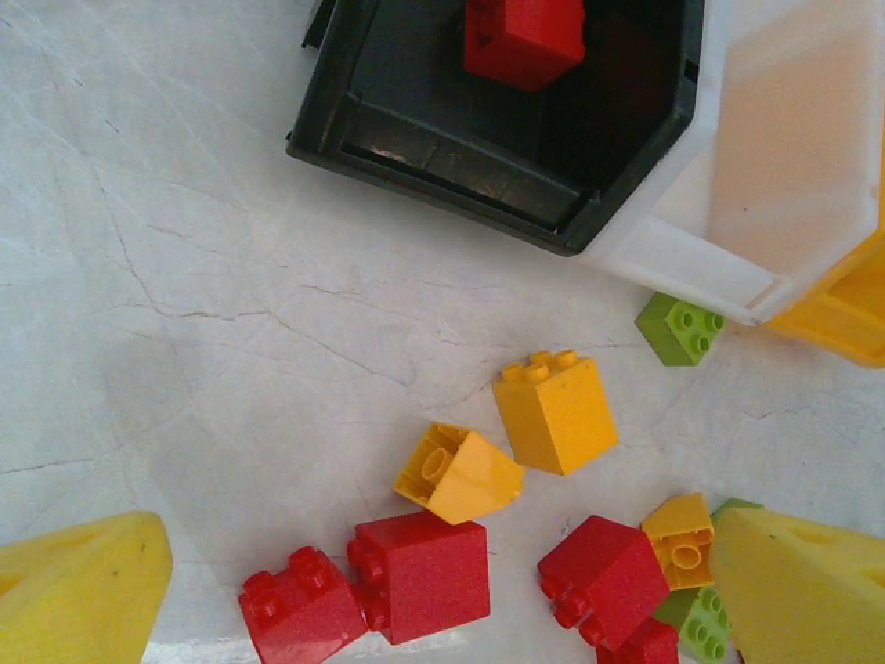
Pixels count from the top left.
Operator: How far must the fingertips go to be at the green brick located at 681,331?
1: 35.1 centimetres
2: 21.0 centimetres
Robot: 2
Operator: How far is it, along the gripper's heading, from the fingertips to the yellow brick located at 557,418?
1: 2.6 centimetres
2: 10.6 centimetres
3: 5.2 centimetres
4: 1.3 centimetres
Robot: 2
Operator: Sideways move to line up with the red lego located at 422,566, please.
Robot: 0.5 centimetres to the left
Operator: What direction, left or right, puts the gripper in line with the yellow brick located at 557,418?
1: right
2: left
Robot: 1
